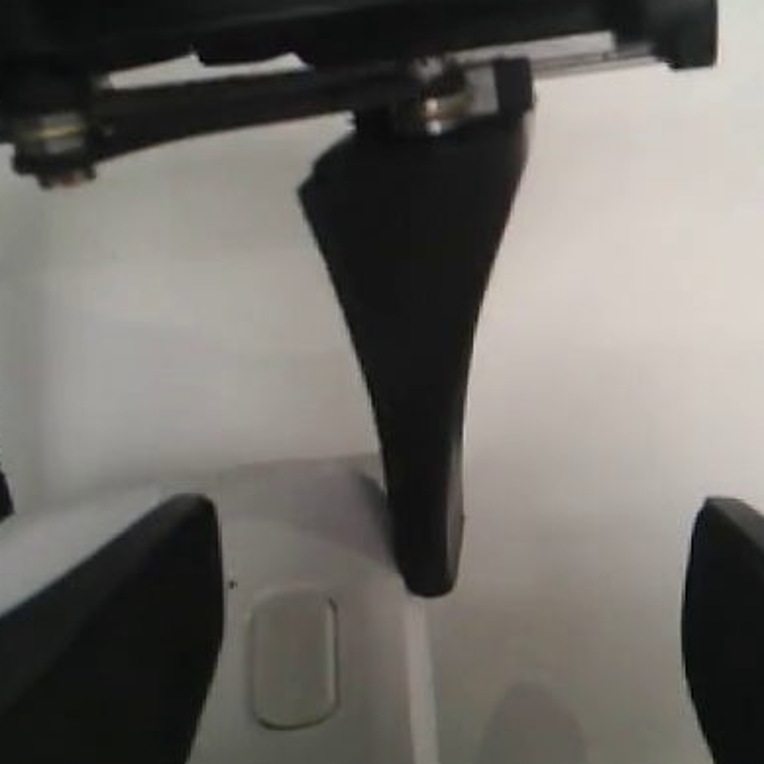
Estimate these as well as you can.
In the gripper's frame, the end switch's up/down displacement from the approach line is 0.6 inches down.
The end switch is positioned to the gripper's left.
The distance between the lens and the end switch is 5.4 inches.
